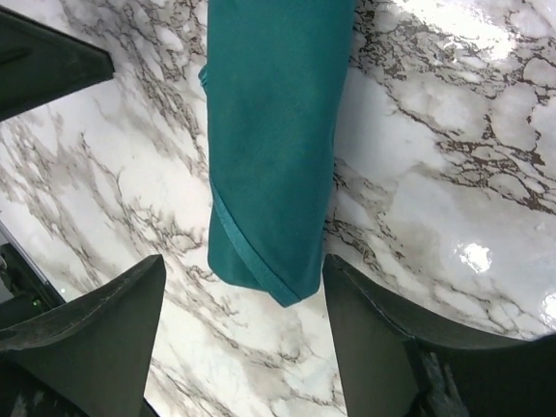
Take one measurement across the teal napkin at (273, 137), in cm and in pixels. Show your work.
Real span ≈ 5.7 cm
Edge pixels: (208, 130), (333, 144)
Span in pixels = √((333 − 208)² + (144 − 130)²) = 126 px
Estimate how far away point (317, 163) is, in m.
0.163
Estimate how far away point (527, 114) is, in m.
0.144
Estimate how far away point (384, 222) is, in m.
0.190
